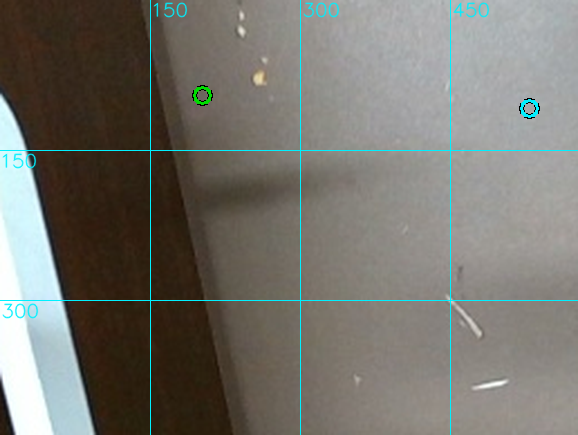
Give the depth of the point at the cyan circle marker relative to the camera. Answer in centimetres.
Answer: 26.2
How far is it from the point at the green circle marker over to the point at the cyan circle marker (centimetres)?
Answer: 10.7
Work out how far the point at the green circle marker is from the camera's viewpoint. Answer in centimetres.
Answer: 29.5
